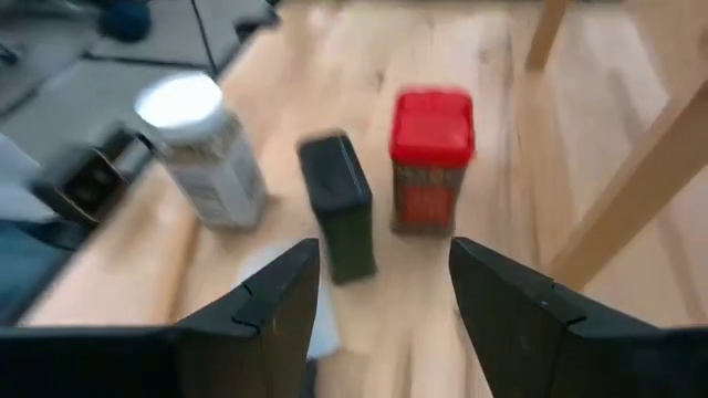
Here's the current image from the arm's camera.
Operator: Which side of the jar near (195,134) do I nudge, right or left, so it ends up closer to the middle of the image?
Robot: left
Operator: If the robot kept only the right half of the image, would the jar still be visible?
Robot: no
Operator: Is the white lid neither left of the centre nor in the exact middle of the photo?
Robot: no
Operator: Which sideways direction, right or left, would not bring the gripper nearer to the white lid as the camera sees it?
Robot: right
